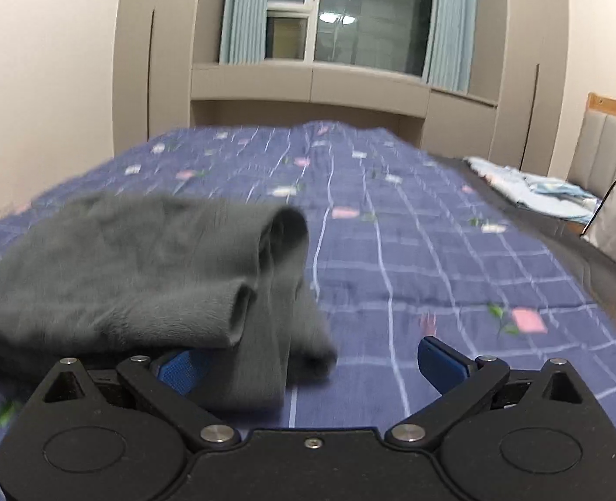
the point at [490, 120] observed depth:
1.7 m
the point at [182, 240] range from camera:
0.2 m
the point at [183, 9] depth:
1.4 m
camera proximity the point at [462, 81] vs the point at [475, 248]:
The point at [475, 248]
depth to the point at [423, 118]:
1.7 m
